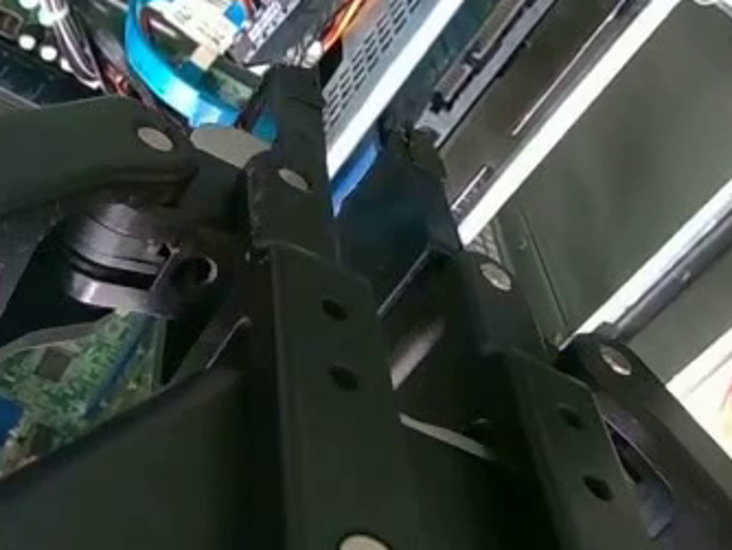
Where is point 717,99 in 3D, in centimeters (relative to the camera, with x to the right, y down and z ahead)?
(10.1, -5.1, 25.5)

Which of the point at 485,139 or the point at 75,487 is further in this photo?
the point at 485,139

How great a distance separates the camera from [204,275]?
109mm

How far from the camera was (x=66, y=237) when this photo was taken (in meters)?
0.100

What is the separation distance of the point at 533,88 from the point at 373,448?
150 millimetres

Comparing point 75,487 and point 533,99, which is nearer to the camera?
point 75,487

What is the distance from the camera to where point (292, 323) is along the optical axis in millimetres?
85

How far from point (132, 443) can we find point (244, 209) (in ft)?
0.143

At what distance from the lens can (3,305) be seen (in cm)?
9.3

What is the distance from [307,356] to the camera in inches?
3.25

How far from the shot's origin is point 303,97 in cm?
14.3

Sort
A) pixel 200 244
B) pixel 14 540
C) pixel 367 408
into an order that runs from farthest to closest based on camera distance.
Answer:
1. pixel 200 244
2. pixel 367 408
3. pixel 14 540

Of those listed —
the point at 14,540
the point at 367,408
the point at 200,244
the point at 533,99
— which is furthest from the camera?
the point at 533,99

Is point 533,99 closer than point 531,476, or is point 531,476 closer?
point 531,476

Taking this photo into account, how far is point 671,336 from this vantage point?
22.8cm

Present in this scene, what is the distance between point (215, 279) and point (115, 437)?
39 mm

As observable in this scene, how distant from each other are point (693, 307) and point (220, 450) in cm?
17.3

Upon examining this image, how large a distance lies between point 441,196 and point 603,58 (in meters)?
0.083

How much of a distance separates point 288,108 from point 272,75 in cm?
1.2

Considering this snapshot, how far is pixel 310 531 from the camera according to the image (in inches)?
2.56

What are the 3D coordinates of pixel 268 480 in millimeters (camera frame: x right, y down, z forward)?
(-8, 16, 71)

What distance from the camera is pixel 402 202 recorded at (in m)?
0.139

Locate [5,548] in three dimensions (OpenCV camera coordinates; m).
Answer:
(-0.025, 0.019, 0.059)
